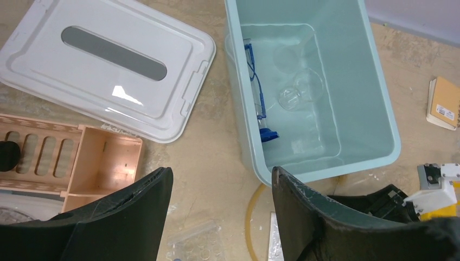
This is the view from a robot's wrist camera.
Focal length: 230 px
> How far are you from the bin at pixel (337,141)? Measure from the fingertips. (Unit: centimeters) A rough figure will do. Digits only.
33
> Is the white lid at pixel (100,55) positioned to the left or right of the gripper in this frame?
left
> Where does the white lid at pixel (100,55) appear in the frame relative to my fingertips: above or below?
above
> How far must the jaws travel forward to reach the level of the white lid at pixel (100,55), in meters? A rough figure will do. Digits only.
0.26
